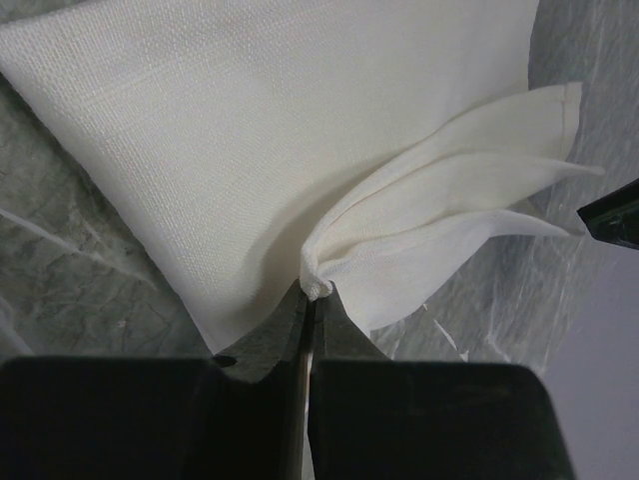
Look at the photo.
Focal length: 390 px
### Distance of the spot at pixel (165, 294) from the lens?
approx. 13.6cm

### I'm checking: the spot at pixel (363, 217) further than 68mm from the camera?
yes

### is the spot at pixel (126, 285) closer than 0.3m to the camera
yes

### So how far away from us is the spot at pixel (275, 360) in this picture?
approx. 7.3cm

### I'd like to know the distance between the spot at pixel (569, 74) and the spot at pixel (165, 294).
approx. 33.3cm

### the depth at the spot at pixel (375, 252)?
approx. 17.0cm

